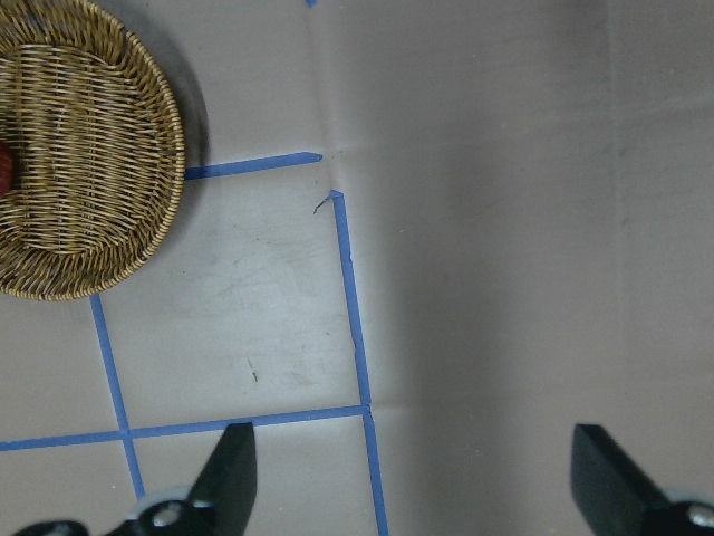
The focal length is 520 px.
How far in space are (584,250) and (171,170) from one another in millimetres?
354

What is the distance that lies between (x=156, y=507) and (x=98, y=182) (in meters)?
0.411

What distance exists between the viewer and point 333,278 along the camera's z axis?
0.464 meters

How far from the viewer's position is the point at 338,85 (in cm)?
42.9

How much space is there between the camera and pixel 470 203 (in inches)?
17.52

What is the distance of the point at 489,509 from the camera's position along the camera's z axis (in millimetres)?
506

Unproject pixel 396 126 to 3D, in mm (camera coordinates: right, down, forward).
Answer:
(25, -117, 434)

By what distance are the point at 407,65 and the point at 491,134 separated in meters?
0.089

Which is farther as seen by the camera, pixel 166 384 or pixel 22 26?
pixel 166 384

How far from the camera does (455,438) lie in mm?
491

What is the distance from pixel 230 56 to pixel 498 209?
0.256 meters

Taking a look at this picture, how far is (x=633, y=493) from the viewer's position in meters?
0.103

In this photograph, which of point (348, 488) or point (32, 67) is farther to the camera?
point (348, 488)

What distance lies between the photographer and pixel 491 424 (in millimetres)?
487

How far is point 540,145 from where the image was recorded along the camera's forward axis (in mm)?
432

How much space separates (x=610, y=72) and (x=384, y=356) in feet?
1.000

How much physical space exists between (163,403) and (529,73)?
0.440 m

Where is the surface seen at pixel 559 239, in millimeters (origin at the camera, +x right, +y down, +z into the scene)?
(166, -24, 448)

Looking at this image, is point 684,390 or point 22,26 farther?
point 684,390

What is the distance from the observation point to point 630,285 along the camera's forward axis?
0.454 m

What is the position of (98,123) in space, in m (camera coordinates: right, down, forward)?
(-0.224, -0.121, 0.435)
